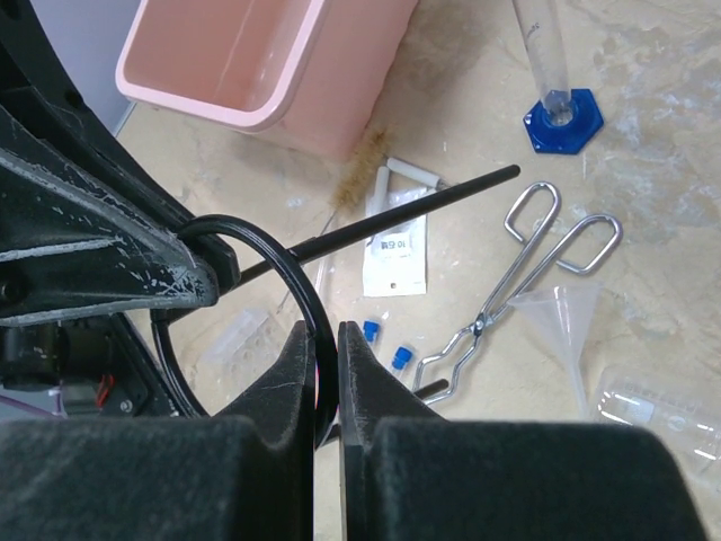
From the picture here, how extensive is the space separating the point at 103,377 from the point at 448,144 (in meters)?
0.462

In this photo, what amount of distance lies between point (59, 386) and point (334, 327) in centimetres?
32.7

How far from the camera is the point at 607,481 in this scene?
0.033 m

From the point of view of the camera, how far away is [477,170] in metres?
0.417

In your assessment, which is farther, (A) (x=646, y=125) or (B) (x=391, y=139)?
(B) (x=391, y=139)

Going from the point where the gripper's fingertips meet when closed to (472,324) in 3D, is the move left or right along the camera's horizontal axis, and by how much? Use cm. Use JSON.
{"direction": "right", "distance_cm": 9.8}

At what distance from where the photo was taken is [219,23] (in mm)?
489

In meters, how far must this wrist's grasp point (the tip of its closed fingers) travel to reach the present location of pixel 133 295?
0.065

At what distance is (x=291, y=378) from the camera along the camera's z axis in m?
0.096

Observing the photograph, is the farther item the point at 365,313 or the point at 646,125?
the point at 365,313

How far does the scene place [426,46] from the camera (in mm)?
458

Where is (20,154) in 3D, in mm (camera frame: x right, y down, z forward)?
(-96, -33, 132)

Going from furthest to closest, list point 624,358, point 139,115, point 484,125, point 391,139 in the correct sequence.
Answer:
1. point 139,115
2. point 391,139
3. point 484,125
4. point 624,358

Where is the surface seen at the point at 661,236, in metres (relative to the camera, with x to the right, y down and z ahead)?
(0.208, -0.024, 0.348)

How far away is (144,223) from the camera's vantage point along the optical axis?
0.474 feet

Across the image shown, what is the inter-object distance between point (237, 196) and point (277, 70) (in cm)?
14.7

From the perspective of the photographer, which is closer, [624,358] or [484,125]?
[624,358]

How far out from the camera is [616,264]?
1.171ft

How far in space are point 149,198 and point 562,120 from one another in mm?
325

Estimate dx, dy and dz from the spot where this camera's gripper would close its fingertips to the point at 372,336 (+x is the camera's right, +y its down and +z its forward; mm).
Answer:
(20, 40, 278)

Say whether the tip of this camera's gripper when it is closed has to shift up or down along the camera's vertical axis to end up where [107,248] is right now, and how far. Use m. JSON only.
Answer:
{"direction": "up", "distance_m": 0.025}

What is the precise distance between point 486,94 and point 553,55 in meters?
0.122

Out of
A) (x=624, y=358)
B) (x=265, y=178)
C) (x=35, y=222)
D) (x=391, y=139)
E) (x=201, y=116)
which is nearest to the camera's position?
(x=35, y=222)

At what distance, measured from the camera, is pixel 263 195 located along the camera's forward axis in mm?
521

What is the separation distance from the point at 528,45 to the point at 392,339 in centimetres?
24.3

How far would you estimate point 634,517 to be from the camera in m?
0.032

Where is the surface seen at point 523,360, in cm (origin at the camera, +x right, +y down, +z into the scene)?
(12.2, 6.8, 37.4)
